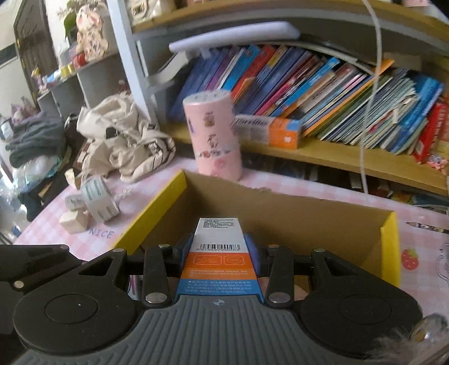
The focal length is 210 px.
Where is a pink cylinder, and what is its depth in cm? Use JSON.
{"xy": [209, 112], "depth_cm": 30.4}
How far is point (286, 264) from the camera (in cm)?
7.7
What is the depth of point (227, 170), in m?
0.373
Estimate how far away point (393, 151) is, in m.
0.317
